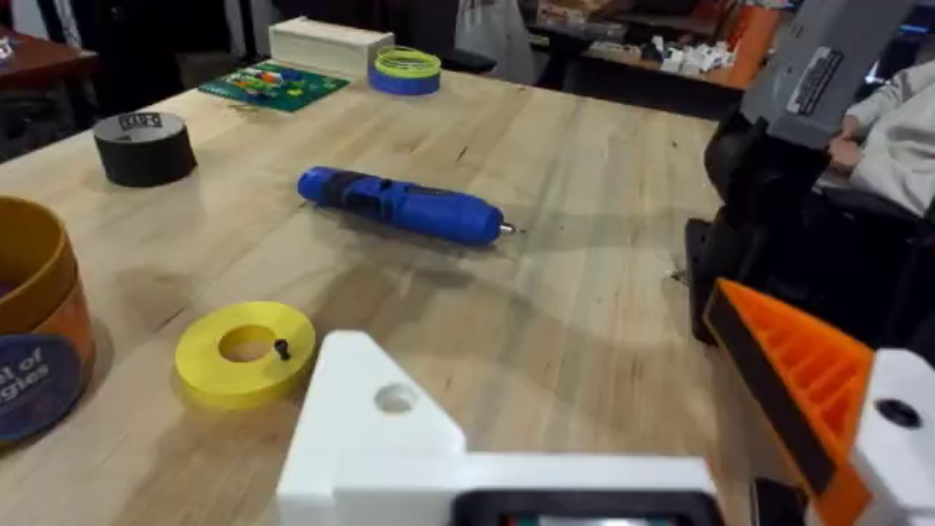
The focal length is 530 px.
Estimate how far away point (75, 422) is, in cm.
31.6
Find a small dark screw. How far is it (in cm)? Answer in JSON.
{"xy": [279, 348], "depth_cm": 34.7}
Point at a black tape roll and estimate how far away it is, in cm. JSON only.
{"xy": [143, 146], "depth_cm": 52.2}
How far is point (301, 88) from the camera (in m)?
0.805
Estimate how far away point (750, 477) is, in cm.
33.0
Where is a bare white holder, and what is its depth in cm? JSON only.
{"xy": [373, 425], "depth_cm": 12.4}
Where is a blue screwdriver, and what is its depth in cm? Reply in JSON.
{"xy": [402, 206], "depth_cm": 49.6}
